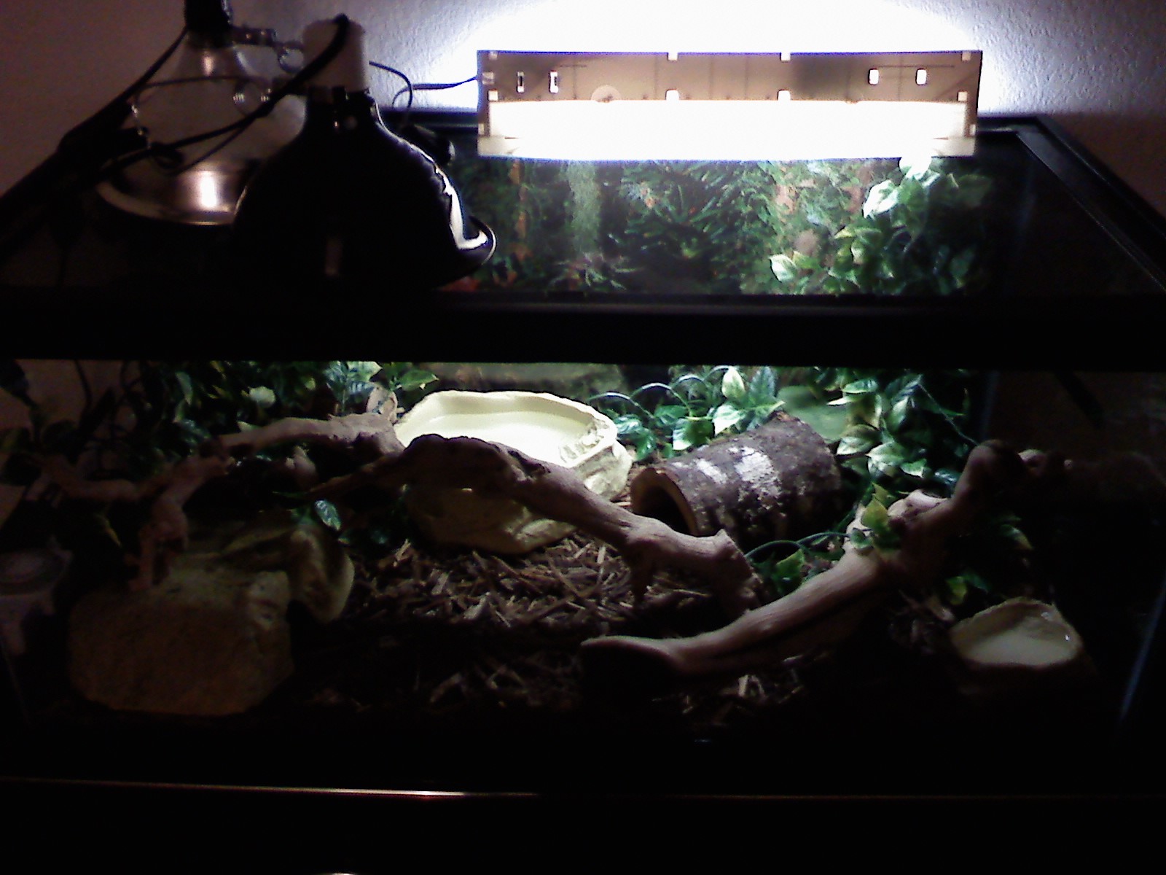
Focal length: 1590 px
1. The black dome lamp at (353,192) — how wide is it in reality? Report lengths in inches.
8.5 inches, roughly.
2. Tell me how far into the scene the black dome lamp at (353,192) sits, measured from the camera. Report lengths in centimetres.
It's about 122.4 centimetres away.
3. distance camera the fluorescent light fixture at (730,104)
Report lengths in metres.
Close to 1.494 metres.
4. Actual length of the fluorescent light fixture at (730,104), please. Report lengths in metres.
around 0.465 metres
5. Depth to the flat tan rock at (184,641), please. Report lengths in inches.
It's about 55.7 inches away.
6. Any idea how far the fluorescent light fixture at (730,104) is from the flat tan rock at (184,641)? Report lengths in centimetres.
Best guess: 70.2 centimetres.
